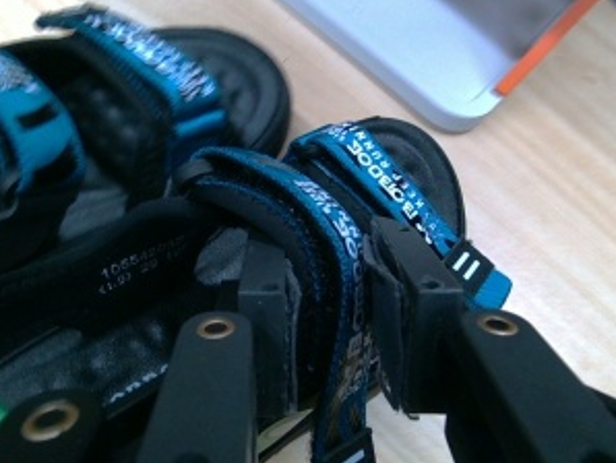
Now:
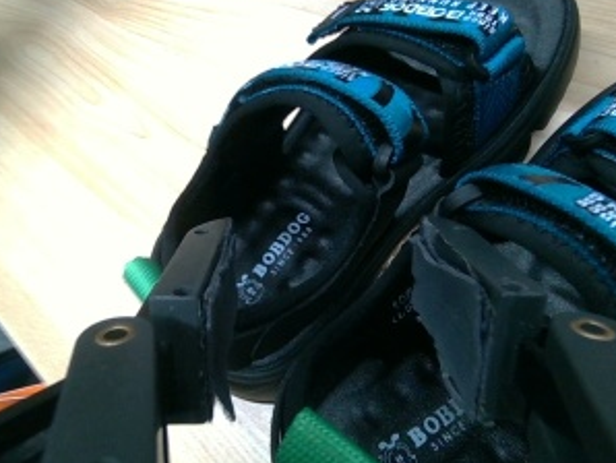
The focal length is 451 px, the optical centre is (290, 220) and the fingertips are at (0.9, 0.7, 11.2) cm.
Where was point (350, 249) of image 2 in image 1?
out of view
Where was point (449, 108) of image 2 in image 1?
[141, 149]
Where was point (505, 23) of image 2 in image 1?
[207, 95]
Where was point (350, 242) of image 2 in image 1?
out of view
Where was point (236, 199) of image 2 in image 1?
out of view
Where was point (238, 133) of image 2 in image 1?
out of view
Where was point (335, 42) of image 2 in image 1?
[57, 40]
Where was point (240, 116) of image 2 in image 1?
out of view
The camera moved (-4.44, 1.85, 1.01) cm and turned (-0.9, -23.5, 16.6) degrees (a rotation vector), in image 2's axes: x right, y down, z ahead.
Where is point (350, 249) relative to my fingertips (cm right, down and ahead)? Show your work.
Same point in image 1: out of view, so can't triangulate
Estimated depth ≈ 12.4 cm
Right of the camera = (x − centre x) × depth / focal length = (350 − 290) × 12.4 / 451 = 1.6 cm
Down from the camera = (y − centre y) × depth / focal length = (249 − 220) × 12.4 / 451 = 0.8 cm
Offset = (right, down, depth) − fingertips = (1.6, 0.8, 12.4) − (0.9, 0.7, 11.2) = (0.7, 0.1, 1.2) cm
Is that point where the fingertips would close? maybe
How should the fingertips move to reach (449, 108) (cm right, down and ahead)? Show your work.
Same point in image 1: (141, 149)
Lens distortion: small
With the camera's turn undone = (141, 149) rotated by (0.9, 23.5, -16.6) degrees = (314, 163)
Disparity in x = 314 − 449 = -135 px
Pixels from centre = 314 − 290 = 24 px
Depth = (focal length × move right − pixels from centre × move ahead) / disparity = (451 × (-4.44) − 24 × 1.01) / (-135) = (-2002.44 − 24.24) / (-135) = -2026.68 / (-135) = 15.0 cm
Right of the camera = (x − centre x) × depth / focal length = (449 − 290) × 15.0 / 451 = 5.3 cm
Down from the camera = (y − centre y) × depth / focal length = (108 − 220) × 15.0 / 451 = -3.7 cm
Offset = (right, down, depth) − fingertips = (5.3, -3.7, 15.0) − (0.9, 0.7, 11.2) = (4.4, -4.4, 3.8) cm
Is that point where the fingertips would close? no
